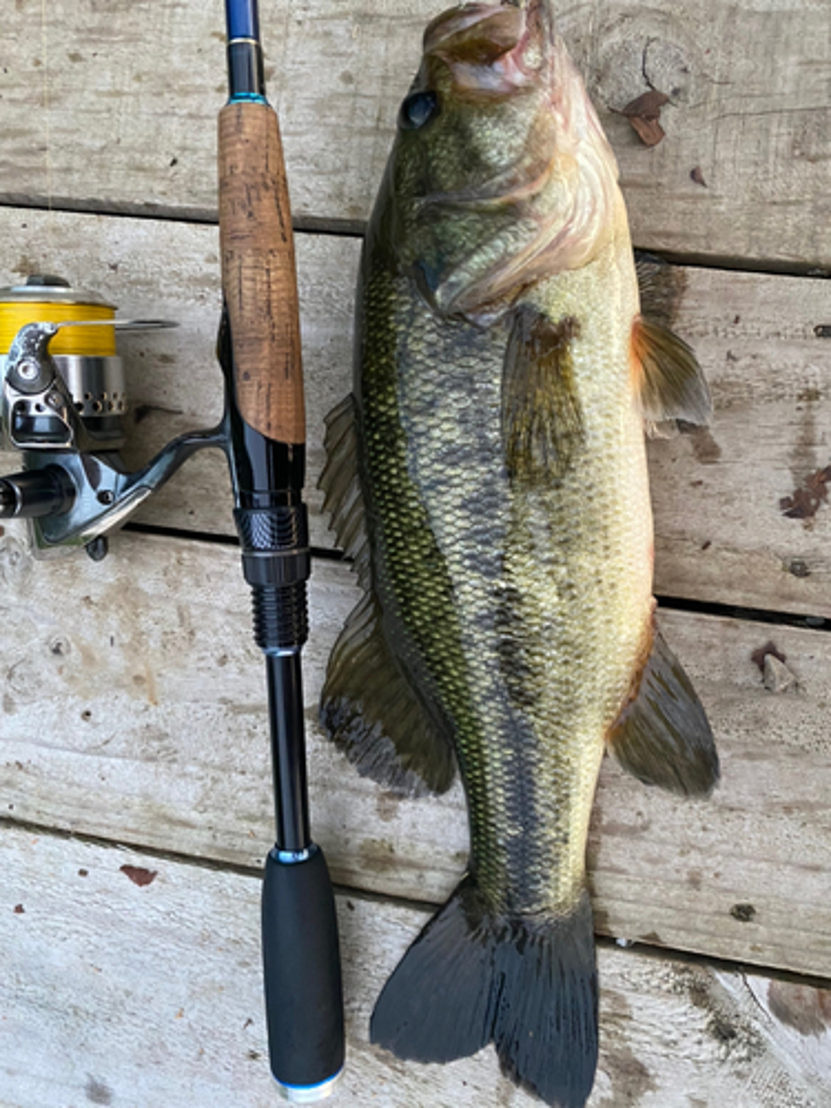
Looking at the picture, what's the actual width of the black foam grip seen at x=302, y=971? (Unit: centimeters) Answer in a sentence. It measures about 2.9 centimetres.
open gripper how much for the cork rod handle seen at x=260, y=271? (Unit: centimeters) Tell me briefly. Looks like 2.5 centimetres.
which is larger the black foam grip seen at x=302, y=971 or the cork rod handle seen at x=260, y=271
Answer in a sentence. I'd go with the cork rod handle.
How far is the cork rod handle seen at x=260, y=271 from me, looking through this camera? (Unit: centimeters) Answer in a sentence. The depth is 41.0 centimetres.
